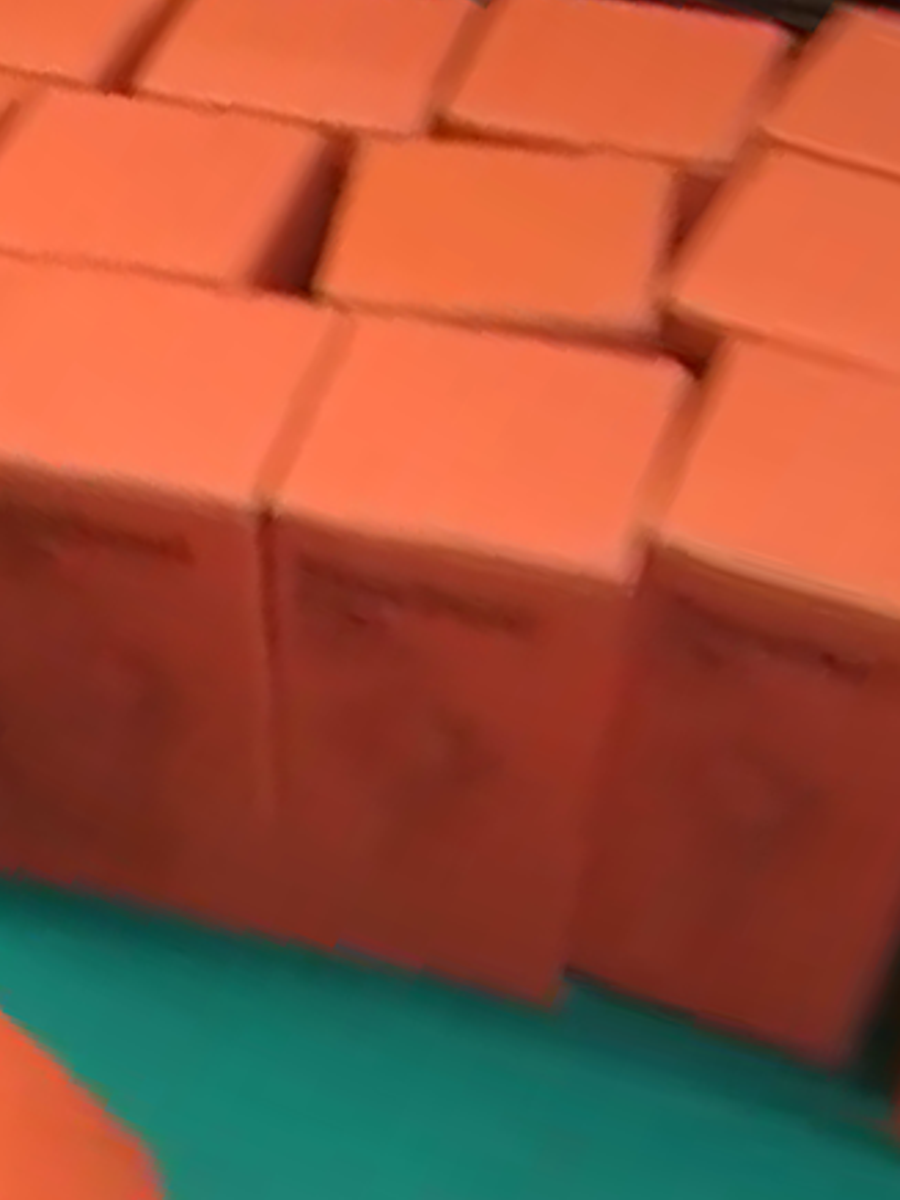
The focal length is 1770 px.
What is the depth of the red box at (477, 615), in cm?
48.6
